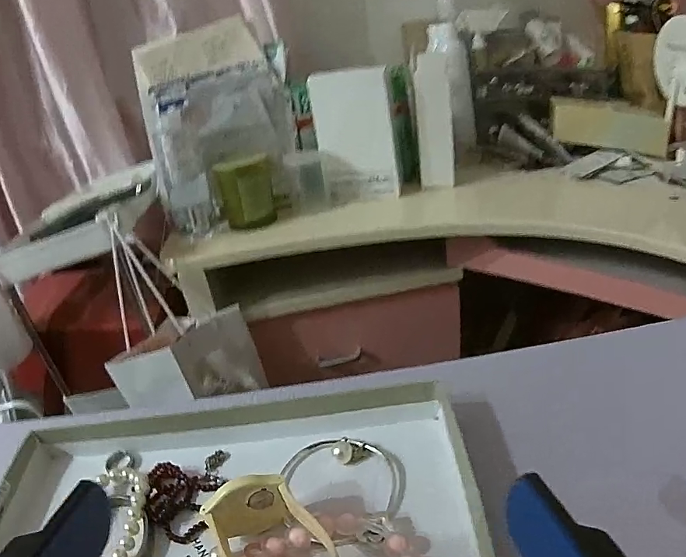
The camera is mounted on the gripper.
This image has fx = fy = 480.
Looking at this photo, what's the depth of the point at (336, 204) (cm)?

70.2 centimeters

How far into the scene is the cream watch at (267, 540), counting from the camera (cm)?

21.3 centimeters

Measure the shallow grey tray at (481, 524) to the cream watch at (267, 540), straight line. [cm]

10.7 centimeters

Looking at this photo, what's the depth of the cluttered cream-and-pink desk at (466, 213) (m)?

0.615 meters

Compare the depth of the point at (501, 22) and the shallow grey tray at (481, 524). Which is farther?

the point at (501, 22)

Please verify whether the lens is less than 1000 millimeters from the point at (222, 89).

yes

